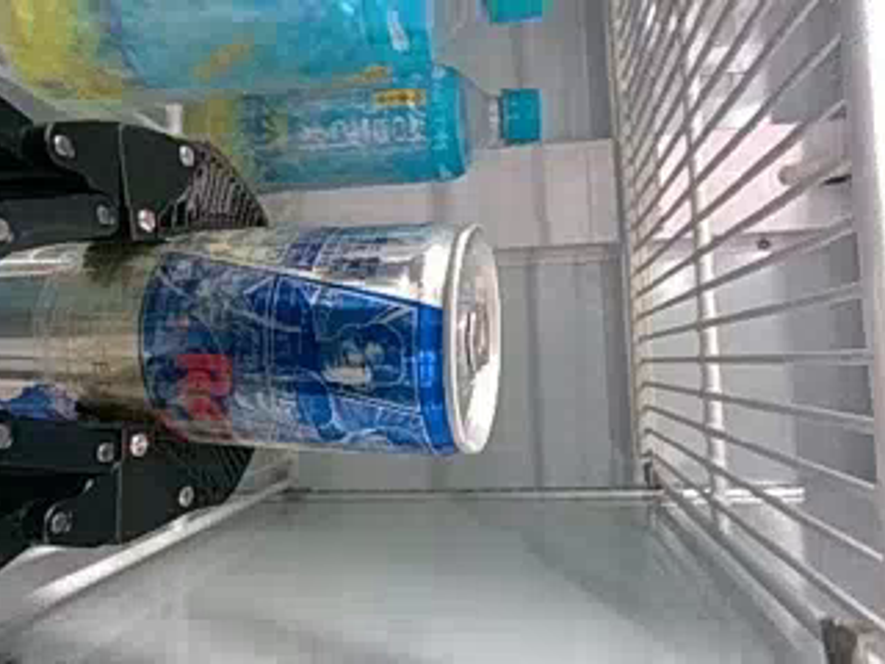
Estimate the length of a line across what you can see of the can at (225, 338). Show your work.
Actual span ≈ 5.0 cm
Edge pixels: (225, 233), (225, 444)
Apparent span = 444 - 233 = 211 px
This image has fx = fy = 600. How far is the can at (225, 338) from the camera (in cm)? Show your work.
Depth = focal length × actual span / apparent span = 600 × 5.0 / 211 = 14.2 cm
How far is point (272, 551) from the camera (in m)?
0.330
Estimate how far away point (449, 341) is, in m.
0.123
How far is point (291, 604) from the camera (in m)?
0.253
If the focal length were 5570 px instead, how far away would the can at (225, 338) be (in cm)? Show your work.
Depth = focal length × actual span / apparent span = 5570 × 5.0 / 211 = 132.0 cm
